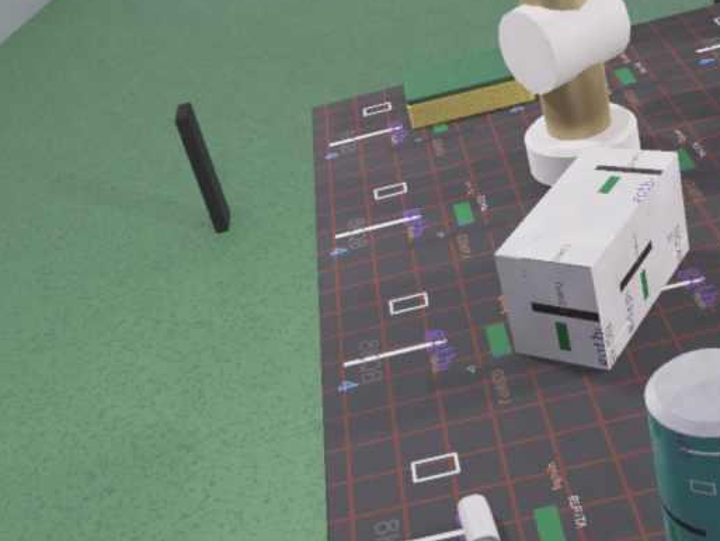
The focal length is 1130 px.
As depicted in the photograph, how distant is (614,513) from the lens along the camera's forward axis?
0.583 metres

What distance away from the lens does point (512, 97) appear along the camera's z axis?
1009mm

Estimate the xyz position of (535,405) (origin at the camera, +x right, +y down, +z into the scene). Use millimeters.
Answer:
(104, 80, 668)

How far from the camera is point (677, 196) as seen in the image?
0.731 meters

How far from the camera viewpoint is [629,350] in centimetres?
68.8

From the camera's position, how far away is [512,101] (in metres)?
1.011

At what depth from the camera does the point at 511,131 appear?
0.974 meters

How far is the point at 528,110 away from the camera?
3.282ft

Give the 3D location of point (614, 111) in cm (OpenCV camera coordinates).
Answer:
(19.9, -12.4, 88.0)

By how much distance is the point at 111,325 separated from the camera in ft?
8.164

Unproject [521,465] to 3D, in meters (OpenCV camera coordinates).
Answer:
(0.090, 0.108, 0.629)

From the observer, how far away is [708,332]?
684 mm
